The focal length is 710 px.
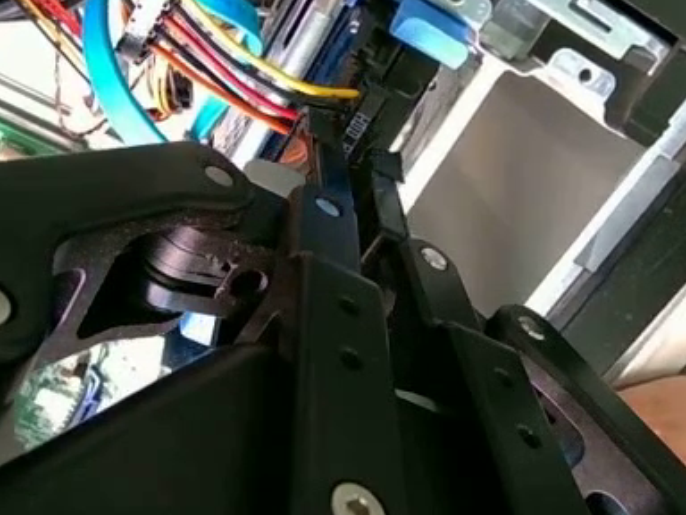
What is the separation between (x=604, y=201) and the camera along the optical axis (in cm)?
17.3

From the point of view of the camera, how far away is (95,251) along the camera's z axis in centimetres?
8.9

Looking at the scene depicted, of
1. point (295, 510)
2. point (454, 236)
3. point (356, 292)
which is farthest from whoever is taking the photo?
point (454, 236)

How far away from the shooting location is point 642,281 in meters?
0.174

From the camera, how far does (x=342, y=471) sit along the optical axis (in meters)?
0.068

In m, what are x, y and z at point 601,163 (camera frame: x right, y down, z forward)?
(0.067, -0.025, 0.188)

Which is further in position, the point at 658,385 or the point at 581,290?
the point at 658,385

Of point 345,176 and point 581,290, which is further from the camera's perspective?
point 581,290

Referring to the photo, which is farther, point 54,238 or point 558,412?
point 558,412

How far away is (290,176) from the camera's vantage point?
0.441 feet

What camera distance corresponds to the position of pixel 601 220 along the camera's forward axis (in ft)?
0.569

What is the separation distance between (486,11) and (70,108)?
0.215 meters

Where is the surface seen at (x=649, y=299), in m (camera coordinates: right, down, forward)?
(0.074, 0.010, 0.176)

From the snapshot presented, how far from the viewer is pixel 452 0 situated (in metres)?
0.152

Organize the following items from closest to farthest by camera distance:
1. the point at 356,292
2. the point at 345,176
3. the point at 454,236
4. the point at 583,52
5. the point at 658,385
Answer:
the point at 356,292, the point at 345,176, the point at 583,52, the point at 454,236, the point at 658,385

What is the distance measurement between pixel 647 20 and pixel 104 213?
0.393 ft

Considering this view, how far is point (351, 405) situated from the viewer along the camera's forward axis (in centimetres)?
7.6

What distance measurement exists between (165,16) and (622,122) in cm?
10.5

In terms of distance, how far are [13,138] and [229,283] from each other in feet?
0.762

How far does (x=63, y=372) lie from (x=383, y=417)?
0.326 meters

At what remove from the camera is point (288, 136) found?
0.541ft

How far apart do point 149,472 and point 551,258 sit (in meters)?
0.146

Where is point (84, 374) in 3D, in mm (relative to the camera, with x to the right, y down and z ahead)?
(-134, 61, 362)
